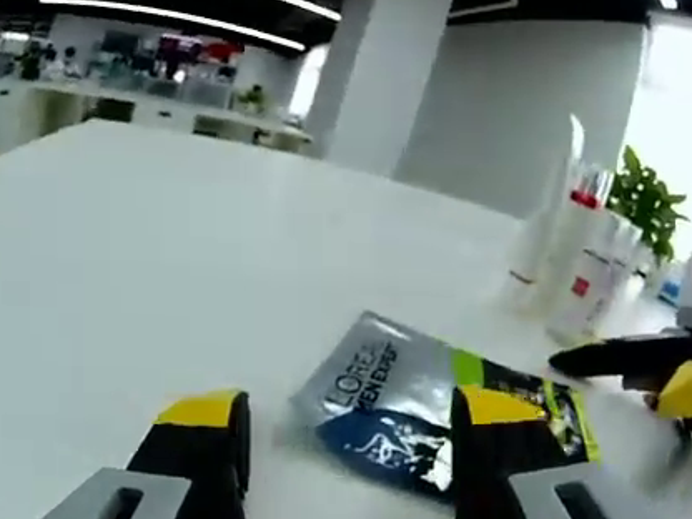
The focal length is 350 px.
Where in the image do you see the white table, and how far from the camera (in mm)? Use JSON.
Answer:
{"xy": [125, 261], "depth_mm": 186}

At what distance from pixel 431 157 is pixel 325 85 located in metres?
1.383

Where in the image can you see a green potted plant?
(649, 203)

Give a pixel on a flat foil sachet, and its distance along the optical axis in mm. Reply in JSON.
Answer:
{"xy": [433, 398], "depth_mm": 161}

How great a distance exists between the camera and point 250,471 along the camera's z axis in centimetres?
9.9

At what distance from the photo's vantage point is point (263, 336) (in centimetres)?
17.2

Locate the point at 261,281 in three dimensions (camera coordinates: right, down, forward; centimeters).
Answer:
(-5.5, 1.5, 22.6)

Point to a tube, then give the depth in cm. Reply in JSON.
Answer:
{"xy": [571, 248], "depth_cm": 32.1}

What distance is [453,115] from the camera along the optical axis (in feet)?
10.685

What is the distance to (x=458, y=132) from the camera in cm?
319.6

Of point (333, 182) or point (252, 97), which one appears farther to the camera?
point (252, 97)

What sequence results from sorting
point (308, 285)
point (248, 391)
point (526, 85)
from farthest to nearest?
1. point (526, 85)
2. point (308, 285)
3. point (248, 391)

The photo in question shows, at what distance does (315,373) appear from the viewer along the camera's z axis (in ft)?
0.519

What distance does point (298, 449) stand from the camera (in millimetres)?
114

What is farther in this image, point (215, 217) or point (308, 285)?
point (215, 217)

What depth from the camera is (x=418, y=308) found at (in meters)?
0.260

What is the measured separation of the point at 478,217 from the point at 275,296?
2.731 feet

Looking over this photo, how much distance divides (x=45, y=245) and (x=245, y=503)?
19.2 centimetres

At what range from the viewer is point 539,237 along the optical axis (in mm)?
283

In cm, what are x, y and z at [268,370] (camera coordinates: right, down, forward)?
(-3.4, 5.0, 15.1)

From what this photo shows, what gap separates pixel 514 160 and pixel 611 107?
97.9 centimetres
